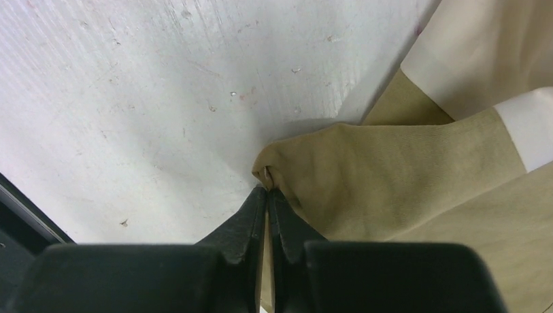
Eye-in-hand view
Does the point at (x=11, y=86) sit beyond the 21cm mark from the camera?
(a) No
(b) Yes
(a)
Which is nearer to the camera, would you say: the point at (x=390, y=245) or the point at (x=92, y=237)?
(a) the point at (x=390, y=245)
(b) the point at (x=92, y=237)
(a)
ok so the point at (x=485, y=185) and the point at (x=208, y=197), which one is further away from the camera in this shot
(a) the point at (x=485, y=185)
(b) the point at (x=208, y=197)
(b)
Could you tell me how far apart the point at (x=208, y=197) and the point at (x=11, y=86) really are?
(a) 9.3cm
(b) 6.0cm
(a)
